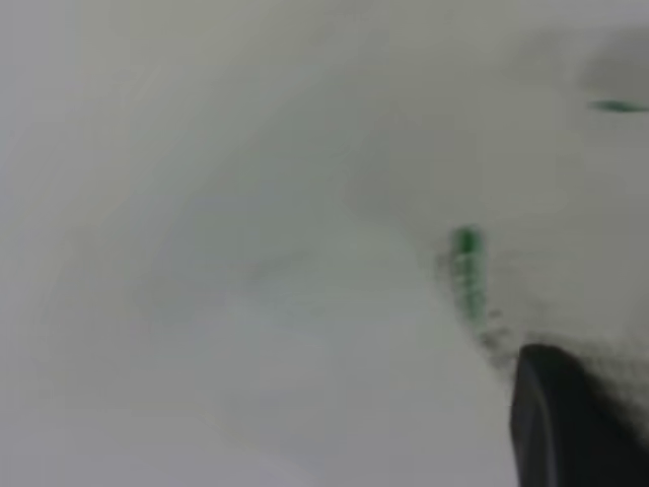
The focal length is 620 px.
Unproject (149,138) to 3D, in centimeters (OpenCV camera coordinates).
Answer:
(-8.9, -5.5, 30.4)

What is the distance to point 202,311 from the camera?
0.308 m

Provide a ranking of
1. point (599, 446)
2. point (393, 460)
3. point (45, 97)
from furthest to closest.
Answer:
1. point (45, 97)
2. point (393, 460)
3. point (599, 446)

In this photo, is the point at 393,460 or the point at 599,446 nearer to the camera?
the point at 599,446

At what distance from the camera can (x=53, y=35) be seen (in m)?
0.324

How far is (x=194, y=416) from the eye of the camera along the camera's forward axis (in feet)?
1.064

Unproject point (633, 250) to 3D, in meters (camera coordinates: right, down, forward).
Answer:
(0.101, 0.000, 0.211)

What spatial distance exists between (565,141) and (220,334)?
180 mm

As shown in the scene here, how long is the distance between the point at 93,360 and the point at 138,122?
0.140 meters

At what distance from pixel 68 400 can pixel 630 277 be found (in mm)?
312

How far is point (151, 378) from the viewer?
1.096 ft

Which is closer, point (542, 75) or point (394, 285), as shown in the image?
point (542, 75)

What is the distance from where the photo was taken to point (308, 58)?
0.834 ft

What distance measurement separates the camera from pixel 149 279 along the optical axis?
32.2 centimetres

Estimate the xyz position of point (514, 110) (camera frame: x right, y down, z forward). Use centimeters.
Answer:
(6.4, -4.9, 21.8)

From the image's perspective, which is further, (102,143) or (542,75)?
(102,143)

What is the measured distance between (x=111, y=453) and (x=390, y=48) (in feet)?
0.900

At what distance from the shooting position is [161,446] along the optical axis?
340mm

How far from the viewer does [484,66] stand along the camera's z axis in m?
0.221

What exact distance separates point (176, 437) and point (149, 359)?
4.4 cm

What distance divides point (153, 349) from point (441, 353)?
6.28 inches

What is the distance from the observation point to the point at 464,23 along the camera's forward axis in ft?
0.733

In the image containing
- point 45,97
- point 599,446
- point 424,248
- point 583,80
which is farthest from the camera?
point 45,97
